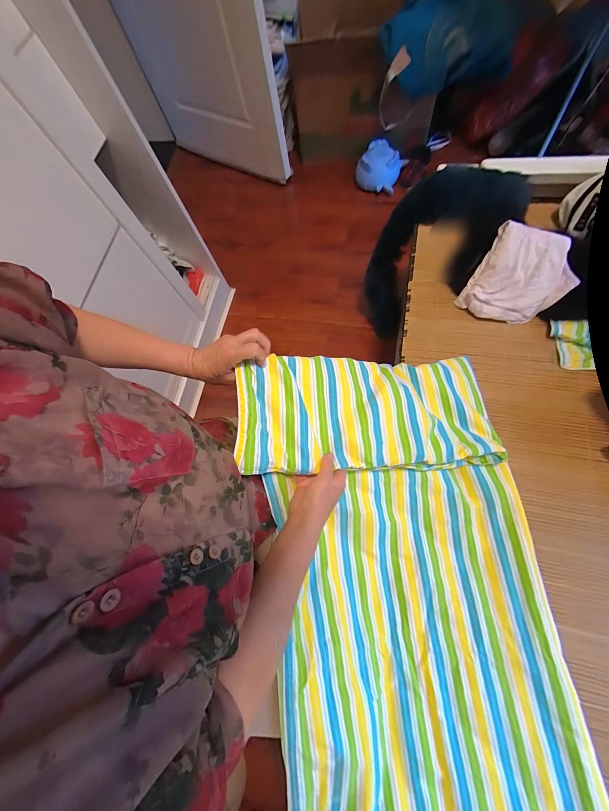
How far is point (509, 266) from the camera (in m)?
0.574
